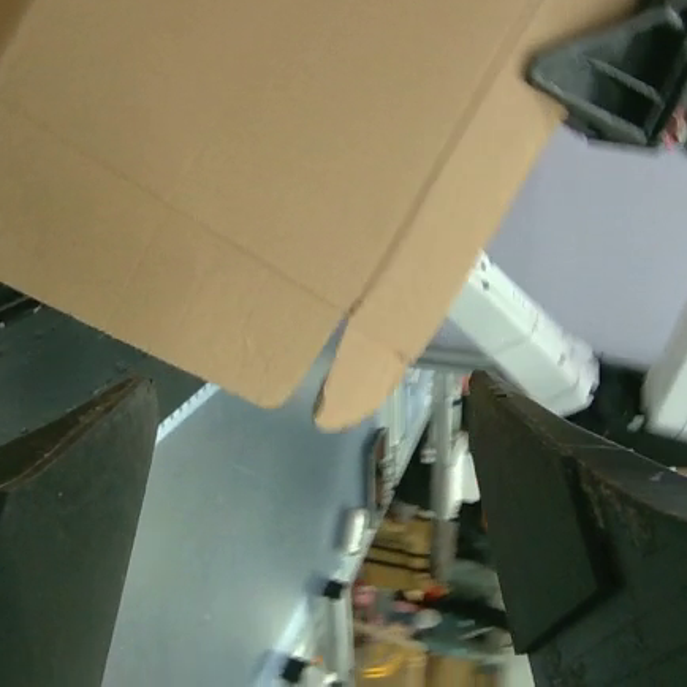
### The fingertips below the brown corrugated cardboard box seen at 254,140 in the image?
Yes.

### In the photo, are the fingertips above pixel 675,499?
Yes.

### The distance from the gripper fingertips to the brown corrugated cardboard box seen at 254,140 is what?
It measures 5.6in.

